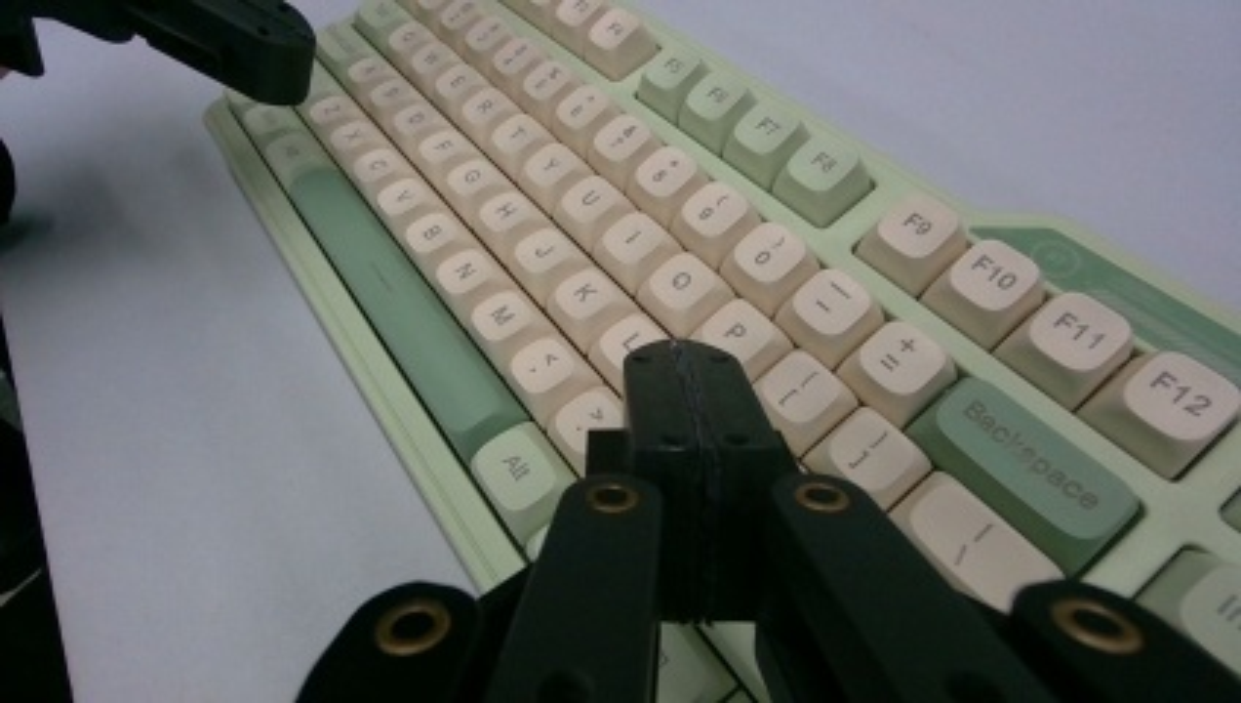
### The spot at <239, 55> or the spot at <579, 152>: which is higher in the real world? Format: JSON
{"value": "spot at <239, 55>"}

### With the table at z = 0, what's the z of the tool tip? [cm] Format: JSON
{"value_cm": 5}

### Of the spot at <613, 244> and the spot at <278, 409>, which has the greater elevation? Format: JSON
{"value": "spot at <613, 244>"}

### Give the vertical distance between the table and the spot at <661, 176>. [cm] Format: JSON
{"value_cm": 3}

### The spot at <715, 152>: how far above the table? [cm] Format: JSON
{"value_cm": 3}

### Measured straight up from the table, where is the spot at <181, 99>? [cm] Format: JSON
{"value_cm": 0}

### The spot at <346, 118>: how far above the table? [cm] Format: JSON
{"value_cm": 3}

